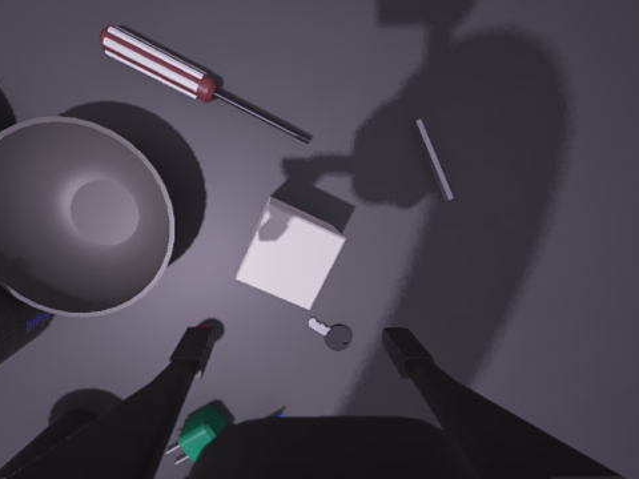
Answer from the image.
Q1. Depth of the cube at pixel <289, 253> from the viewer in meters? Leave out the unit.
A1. 0.219

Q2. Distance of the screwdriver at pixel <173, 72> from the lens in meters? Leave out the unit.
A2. 0.219

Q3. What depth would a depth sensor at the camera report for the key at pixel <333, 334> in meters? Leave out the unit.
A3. 0.293

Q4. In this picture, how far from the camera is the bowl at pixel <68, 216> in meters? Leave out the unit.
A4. 0.240

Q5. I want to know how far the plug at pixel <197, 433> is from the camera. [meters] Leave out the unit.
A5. 0.266

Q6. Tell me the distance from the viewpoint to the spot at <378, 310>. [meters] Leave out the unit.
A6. 0.297

